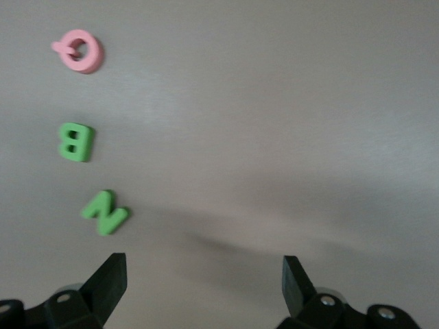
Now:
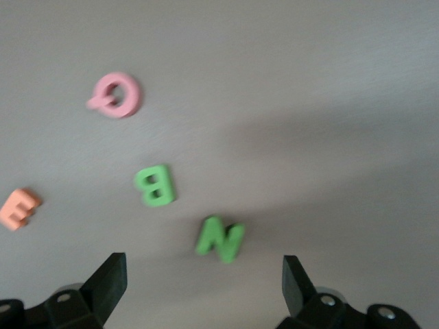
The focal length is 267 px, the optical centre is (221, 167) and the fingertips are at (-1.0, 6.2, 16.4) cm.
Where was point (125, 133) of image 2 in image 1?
[73, 86]
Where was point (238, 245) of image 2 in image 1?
[116, 224]
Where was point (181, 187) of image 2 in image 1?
[96, 153]
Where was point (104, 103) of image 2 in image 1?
[66, 52]
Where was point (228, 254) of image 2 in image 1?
[104, 228]
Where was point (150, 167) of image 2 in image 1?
[77, 124]
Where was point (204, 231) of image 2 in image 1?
[94, 199]
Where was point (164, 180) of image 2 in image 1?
[83, 141]
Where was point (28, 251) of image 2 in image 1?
out of view
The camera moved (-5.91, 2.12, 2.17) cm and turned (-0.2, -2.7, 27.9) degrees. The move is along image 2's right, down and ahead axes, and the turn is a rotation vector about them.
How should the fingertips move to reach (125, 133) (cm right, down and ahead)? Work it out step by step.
In image 1: (73, 86)
Lens distortion: small
Without the rotation = (73, 86) rotated by (0.2, 2.7, -27.9) degrees = (68, 161)
Shift in x = 68 - 125 = -57 px
Pixels from centre = 68 - 221 = -153 px
Depth = (focal length * move right - pixels from centre * move ahead) / shift = (267 * (-5.91) - (-153) * 2.17) / (-57) = (-1577.97 - (-332.01)) / (-57) = -1245.96 / (-57) = 21.9 cm
Right of the camera = (x - centre x) * depth / focal length = (125 - 221) * 21.9 / 267 = -7.9 cm
Down from the camera = (y - centre y) * depth / focal length = (133 - 167) * 21.9 / 267 = -2.8 cm
From the fingertips = (right, down, depth) - fingertips = (-7.9, -2.8, 21.9) - (-1.0, 6.2, 16.4) = (-6.9, -9.0, 5.5) cm
Between the fingers? no
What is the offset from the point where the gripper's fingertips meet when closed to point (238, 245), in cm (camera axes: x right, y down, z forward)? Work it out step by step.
In image 1: (116, 224)
Lens distortion: small
Without the rotation = (116, 224) rotated by (0.2, 2.7, -27.9) degrees = (168, 261)
Shift in x = 168 - 238 = -70 px
Pixels from centre = 168 - 221 = -53 px
Depth = (focal length * move right - pixels from centre * move ahead) / shift = (267 * (-5.91) - (-53) * 2.17) / (-70) = (-1577.97 - (-115.01)) / (-70) = -1462.96 / (-70) = 20.9 cm
Right of the camera = (x - centre x) * depth / focal length = (238 - 221) * 20.9 / 267 = 1.3 cm
Down from the camera = (y - centre y) * depth / focal length = (245 - 167) * 20.9 / 267 = 6.1 cm
From the fingertips = (right, down, depth) - fingertips = (1.3, 6.1, 20.9) - (-1.0, 6.2, 16.4) = (2.3, -0.1, 4.5) cm
Between the fingers? no
